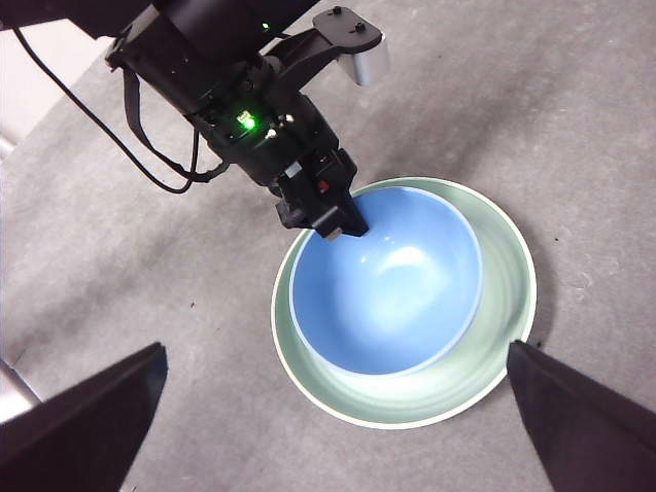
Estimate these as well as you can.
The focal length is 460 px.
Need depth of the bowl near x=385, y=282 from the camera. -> It's roughly 37.6 centimeters from the lens.
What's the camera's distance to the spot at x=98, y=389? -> It's 9.6 centimeters away.
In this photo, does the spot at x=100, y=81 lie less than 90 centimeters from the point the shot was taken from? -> yes
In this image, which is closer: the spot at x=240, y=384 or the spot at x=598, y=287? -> The closer one is the spot at x=598, y=287.
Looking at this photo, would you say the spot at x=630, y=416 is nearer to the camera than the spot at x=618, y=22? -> yes
